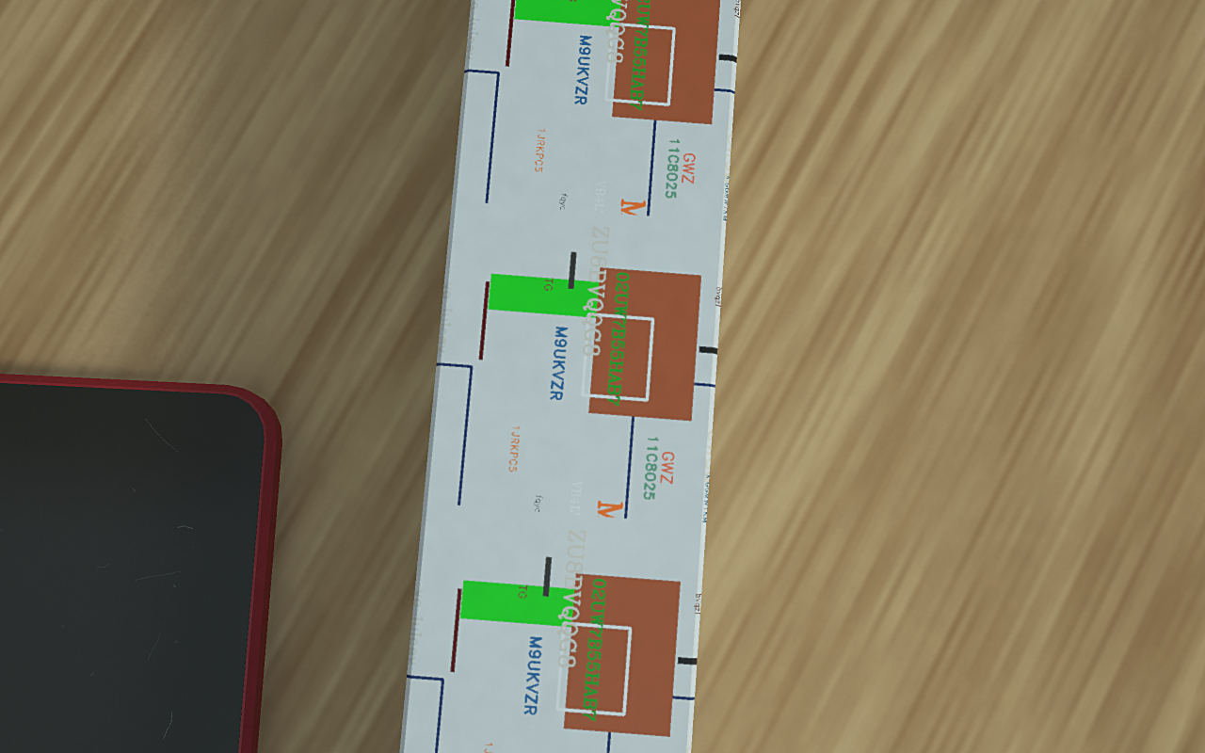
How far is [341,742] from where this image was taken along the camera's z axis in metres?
0.246

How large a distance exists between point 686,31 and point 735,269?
5.6 centimetres

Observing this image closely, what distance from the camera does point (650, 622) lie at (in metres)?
0.207

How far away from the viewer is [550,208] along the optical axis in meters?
0.216

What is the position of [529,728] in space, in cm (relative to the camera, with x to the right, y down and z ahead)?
(-1.2, 5.7, 20.5)

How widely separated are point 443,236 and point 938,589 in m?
0.122

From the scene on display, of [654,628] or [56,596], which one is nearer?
[654,628]

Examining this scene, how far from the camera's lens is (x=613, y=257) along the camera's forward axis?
0.706 feet

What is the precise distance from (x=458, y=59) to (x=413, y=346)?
6.1 centimetres

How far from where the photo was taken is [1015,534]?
0.253 meters

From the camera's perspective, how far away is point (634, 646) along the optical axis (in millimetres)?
207

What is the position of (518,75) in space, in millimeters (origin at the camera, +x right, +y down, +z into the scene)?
(-15, -52, 219)

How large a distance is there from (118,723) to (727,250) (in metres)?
0.150

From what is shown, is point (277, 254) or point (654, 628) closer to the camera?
point (654, 628)

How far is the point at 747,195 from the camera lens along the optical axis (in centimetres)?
26.1

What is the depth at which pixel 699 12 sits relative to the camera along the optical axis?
221 millimetres

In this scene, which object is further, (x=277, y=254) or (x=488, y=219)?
(x=277, y=254)

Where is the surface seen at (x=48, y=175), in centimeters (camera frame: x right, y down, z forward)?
(-11.4, -4.1, 26.0)

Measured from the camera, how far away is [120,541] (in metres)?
0.243

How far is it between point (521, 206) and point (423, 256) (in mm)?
49

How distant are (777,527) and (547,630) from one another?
0.064 m
